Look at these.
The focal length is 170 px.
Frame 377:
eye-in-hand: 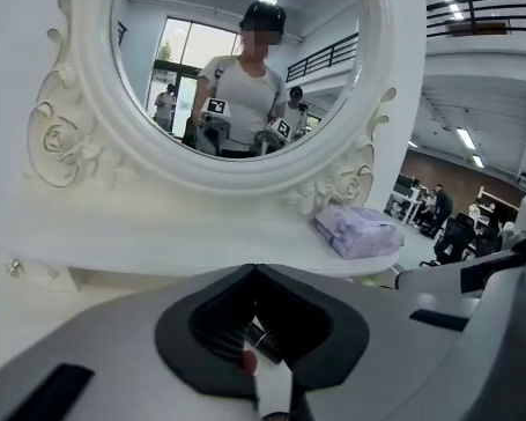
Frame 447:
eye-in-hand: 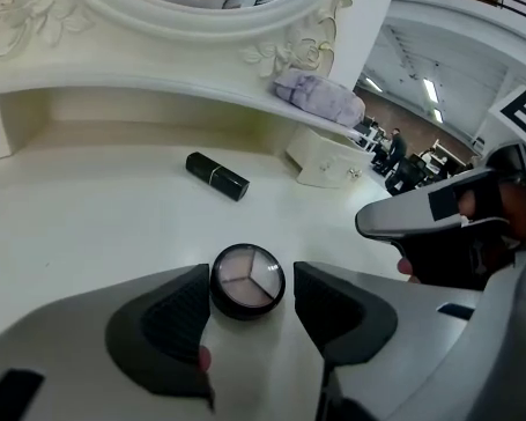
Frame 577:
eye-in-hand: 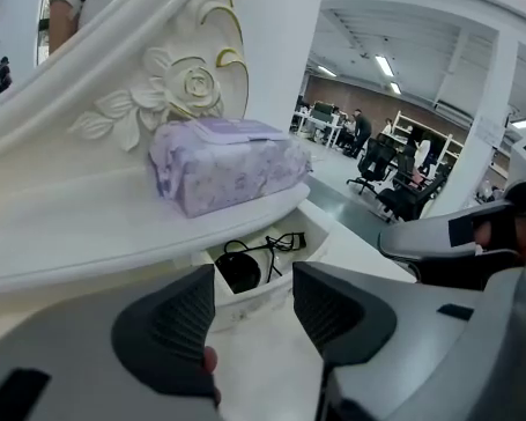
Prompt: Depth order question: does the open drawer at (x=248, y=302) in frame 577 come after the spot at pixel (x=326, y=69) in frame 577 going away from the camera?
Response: nope

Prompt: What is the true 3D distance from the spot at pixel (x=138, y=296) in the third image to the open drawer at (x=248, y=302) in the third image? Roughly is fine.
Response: Best guess: 0.08 metres.

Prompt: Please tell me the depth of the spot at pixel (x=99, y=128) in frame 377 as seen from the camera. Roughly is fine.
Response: It's roughly 0.16 metres from the lens.

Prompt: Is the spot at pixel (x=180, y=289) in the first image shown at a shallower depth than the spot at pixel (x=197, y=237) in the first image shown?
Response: yep

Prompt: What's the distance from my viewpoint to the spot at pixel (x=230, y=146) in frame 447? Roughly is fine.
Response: Close to 0.26 metres.

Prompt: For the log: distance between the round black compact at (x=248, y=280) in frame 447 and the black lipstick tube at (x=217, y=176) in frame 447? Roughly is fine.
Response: About 0.11 metres.

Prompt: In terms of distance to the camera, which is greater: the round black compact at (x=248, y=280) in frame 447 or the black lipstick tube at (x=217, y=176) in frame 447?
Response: The black lipstick tube lies farther out.

